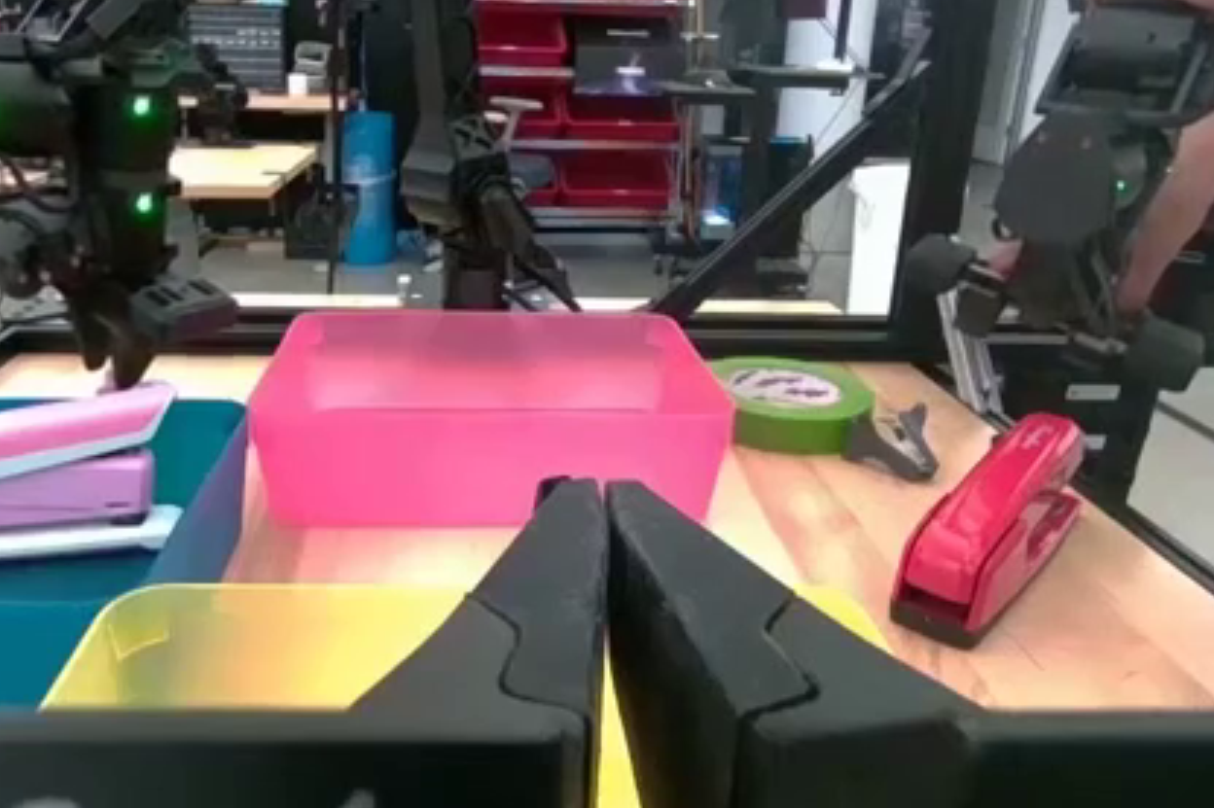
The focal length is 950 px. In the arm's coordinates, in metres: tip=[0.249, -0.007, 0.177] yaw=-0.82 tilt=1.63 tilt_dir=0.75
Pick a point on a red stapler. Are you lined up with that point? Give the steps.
Red stapler: at (990, 535)
Spot straight below the gripper: below the picture
Gap right in the picture ≈ 0.201 m
Gap up in the picture ≈ 0.277 m
Picture right, in the arm's axes = (cos(yaw), sin(yaw)) = (cos(-0.82), sin(-0.82)) = (0.682, -0.731)
Picture up, in the arm's axes = (-sin(yaw), cos(yaw)) = (0.731, 0.682)
Move = gap right × picture right + gap up × picture up = 0.201 × (0.682, -0.731) + 0.277 × (0.731, 0.682) = (0.340, 0.042) m
New position = tip + move = (0.249, -0.007) + (0.340, 0.042) = (0.589, 0.035) m
Distance to move = √(0.340² + 0.042²) = 0.343 m
Lined up (within 0.02 m)? 0.343 ≥ 0.02, so no
